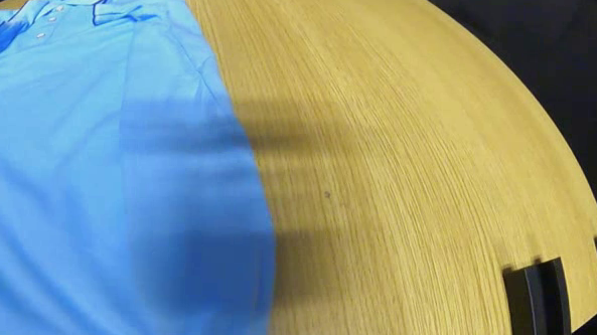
Does the surface at 270,307 or the surface at 294,167 sit farther from the camera? Reply in plain English.
Probably the surface at 294,167.
Which one is more in the foreground, the surface at 294,221 or the surface at 328,108? Reply in plain English.
Going with the surface at 294,221.
Which sits in front relative to the camera, the surface at 410,137 or the surface at 245,155? Reply in plain English.
It's the surface at 245,155.
i need the depth for the shirt at 56,208
Reply in plain English.
Roughly 13.5 cm.
Determine whether the surface at 318,17 is positioned at a distance of less than 10 cm from the camera.
nope
Measure the straight-line distance from the shirt at 56,208 to the surface at 318,17. Reply in plain English.
My estimate is 30.0 cm.
